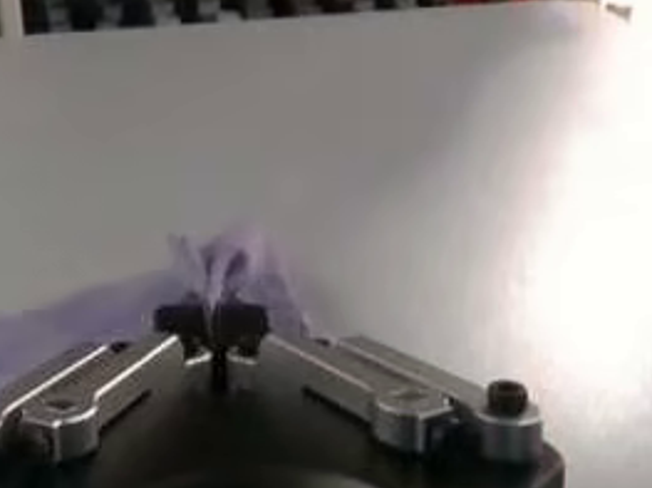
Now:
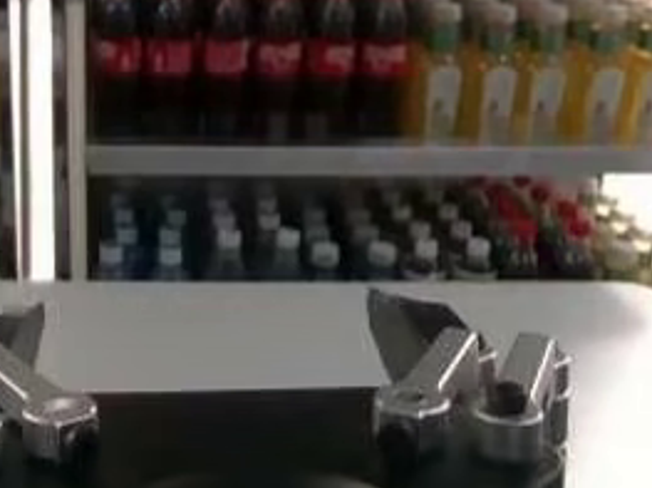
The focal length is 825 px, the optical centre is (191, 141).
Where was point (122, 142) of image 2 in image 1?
out of view
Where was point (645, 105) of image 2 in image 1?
out of view
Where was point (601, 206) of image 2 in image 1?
out of view
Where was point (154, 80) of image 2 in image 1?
out of view
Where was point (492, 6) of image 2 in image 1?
out of view
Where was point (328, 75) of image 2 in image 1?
out of view
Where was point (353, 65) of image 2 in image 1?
out of view
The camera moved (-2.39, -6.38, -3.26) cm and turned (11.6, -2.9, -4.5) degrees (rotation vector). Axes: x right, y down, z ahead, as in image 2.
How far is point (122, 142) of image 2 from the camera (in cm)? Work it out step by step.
Same point in image 1: out of view, so can't triangulate
Depth ≈ 108.2 cm
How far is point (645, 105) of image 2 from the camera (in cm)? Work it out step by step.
Same point in image 1: out of view, so can't triangulate
Depth ≈ 110.8 cm
